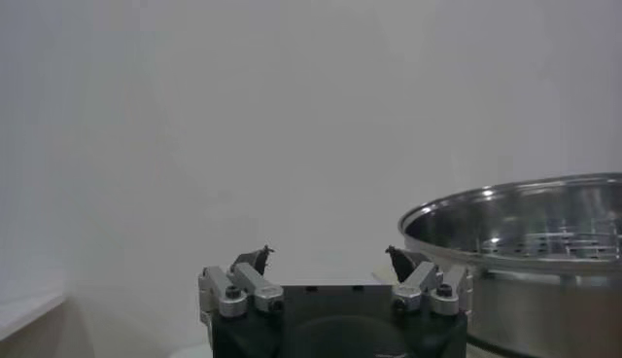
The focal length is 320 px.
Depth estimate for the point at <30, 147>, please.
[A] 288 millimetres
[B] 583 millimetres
[B]
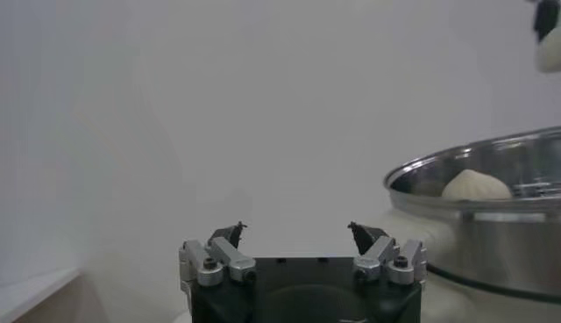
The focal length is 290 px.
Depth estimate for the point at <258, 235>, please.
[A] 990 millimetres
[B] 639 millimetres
[B]
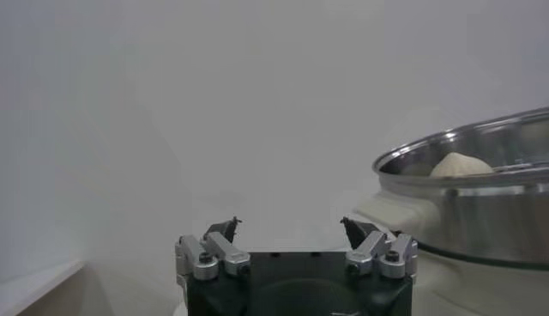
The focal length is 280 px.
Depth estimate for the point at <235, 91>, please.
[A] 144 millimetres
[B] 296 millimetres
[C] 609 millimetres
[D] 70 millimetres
[C]
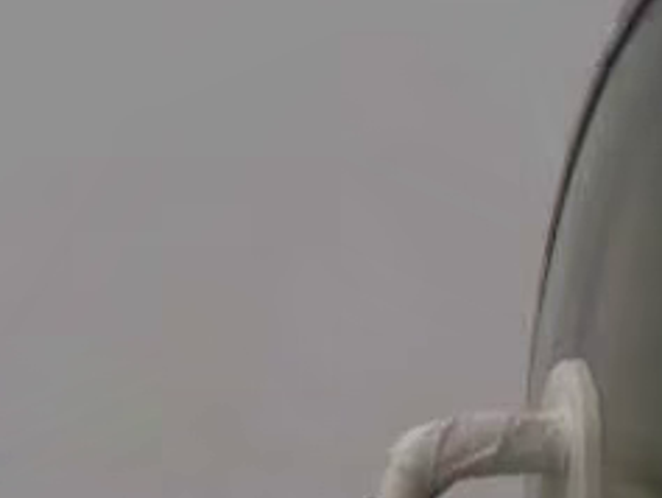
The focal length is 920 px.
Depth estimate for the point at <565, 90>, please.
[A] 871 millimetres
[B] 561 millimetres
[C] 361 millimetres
[B]
